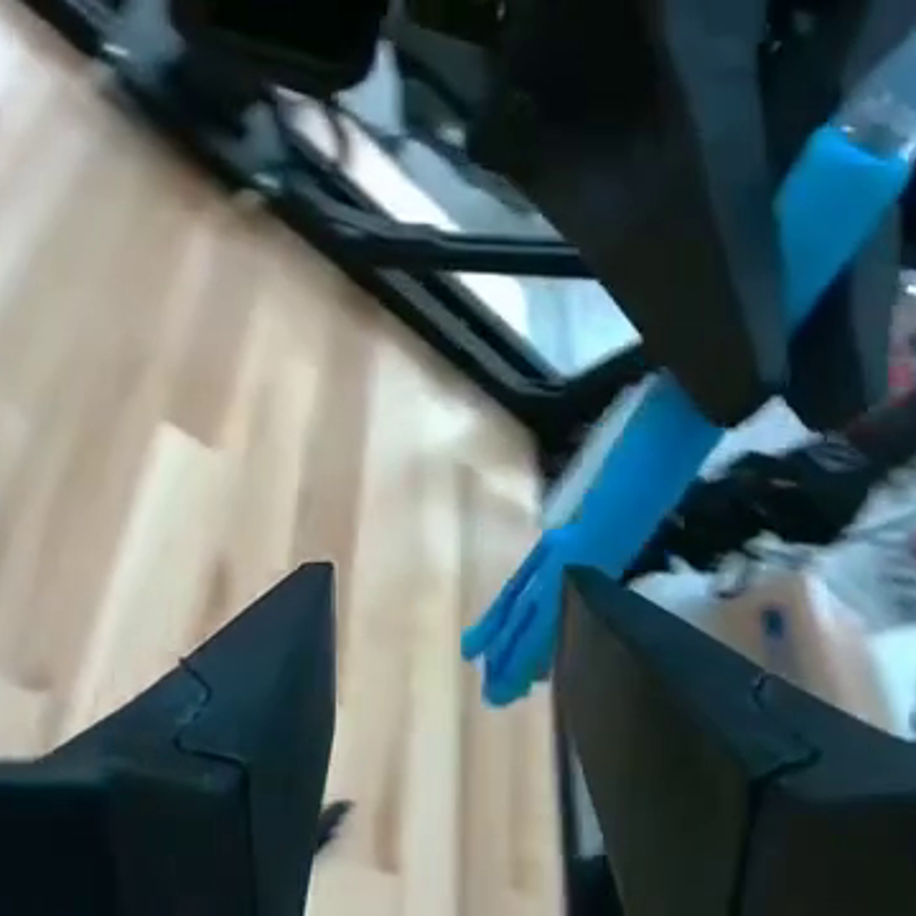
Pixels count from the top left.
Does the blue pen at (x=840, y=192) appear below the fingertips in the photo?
no

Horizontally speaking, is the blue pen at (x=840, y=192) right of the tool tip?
yes

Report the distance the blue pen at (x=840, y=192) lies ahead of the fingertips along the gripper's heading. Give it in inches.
around 0.8 inches

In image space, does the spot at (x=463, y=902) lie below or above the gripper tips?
below

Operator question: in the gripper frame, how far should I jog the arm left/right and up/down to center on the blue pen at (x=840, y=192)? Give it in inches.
right by 2.0 inches, up by 2.1 inches

